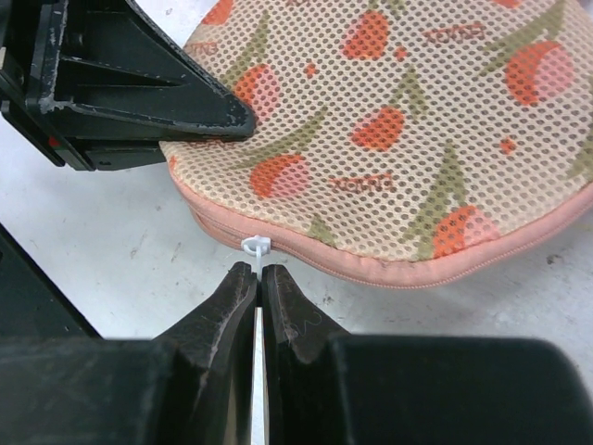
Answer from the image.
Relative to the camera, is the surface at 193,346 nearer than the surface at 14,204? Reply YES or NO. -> YES
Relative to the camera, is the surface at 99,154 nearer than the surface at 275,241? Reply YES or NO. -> NO
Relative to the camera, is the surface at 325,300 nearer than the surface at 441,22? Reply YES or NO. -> NO
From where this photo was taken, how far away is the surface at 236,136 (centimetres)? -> 16.9 cm
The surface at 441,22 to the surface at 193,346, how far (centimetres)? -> 16.4 cm
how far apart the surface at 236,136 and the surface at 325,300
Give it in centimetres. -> 10.0 cm
